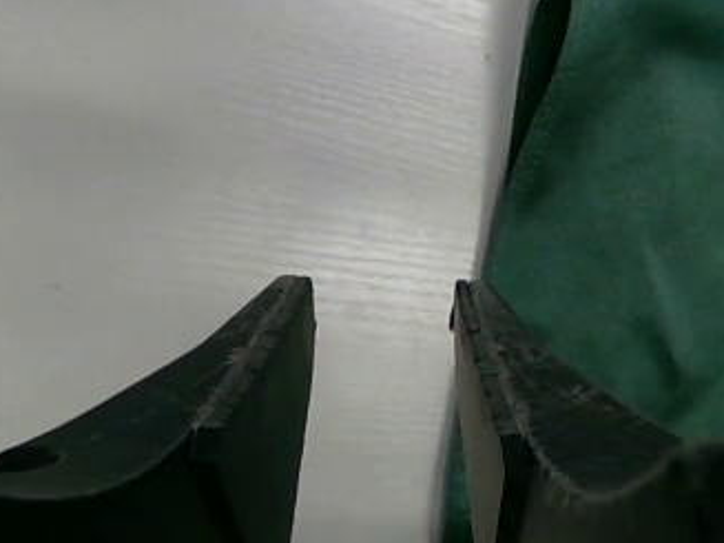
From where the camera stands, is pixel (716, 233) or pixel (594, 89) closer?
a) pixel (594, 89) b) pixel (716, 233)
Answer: a
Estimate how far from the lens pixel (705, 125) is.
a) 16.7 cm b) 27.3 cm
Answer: b
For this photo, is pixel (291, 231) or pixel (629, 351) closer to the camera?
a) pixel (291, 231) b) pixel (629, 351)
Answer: a
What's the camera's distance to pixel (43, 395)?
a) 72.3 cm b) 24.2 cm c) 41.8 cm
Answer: b
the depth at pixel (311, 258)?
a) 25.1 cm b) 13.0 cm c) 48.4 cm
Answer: a
